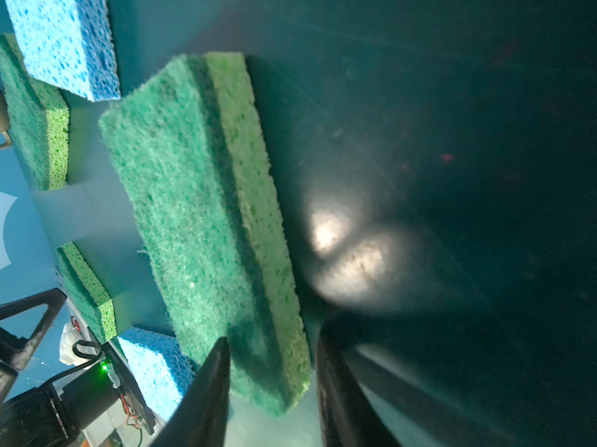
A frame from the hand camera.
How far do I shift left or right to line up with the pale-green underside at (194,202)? left: 23 millimeters
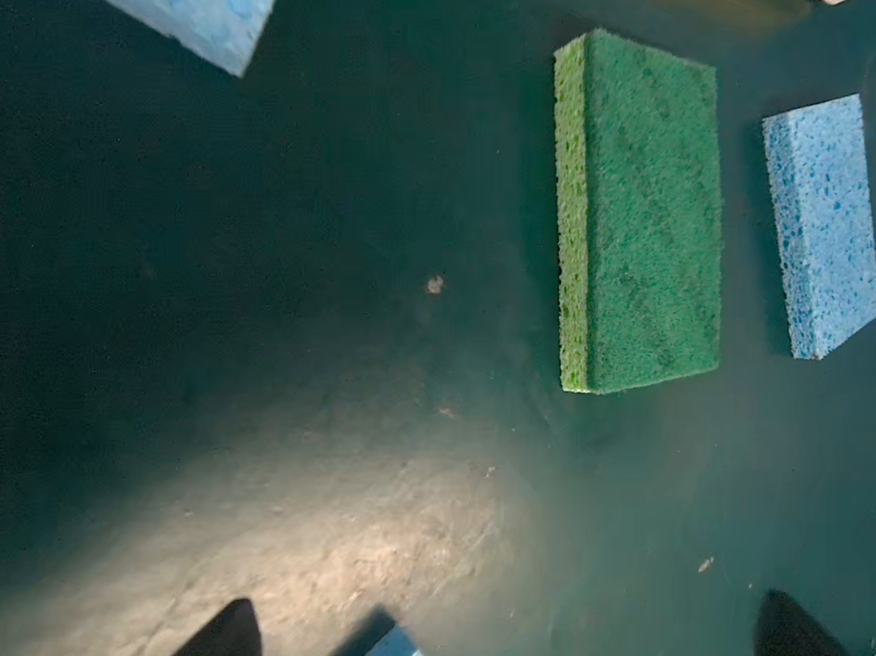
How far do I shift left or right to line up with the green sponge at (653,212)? right: 51 millimeters
